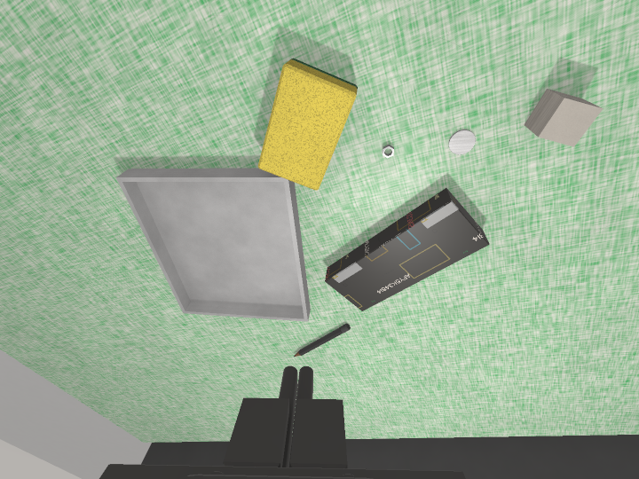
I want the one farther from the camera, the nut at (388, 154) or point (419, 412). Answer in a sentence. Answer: Of the nut at (388, 154) and point (419, 412), the one farther from the camera is point (419, 412).
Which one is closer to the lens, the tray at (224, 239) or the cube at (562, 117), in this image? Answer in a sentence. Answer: Of the tray at (224, 239) and the cube at (562, 117), the camera is closer to the cube.
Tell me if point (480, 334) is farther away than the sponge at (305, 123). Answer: Yes.
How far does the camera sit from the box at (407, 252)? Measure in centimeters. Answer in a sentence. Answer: The camera sees the box at (407, 252) at a depth of 31.9 cm.
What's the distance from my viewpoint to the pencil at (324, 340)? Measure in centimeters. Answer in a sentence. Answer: Along the camera's viewing axis, the pencil at (324, 340) is 45.5 cm out.
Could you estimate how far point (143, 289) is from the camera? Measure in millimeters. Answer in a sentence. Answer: From the lens, point (143, 289) is about 455 mm away.
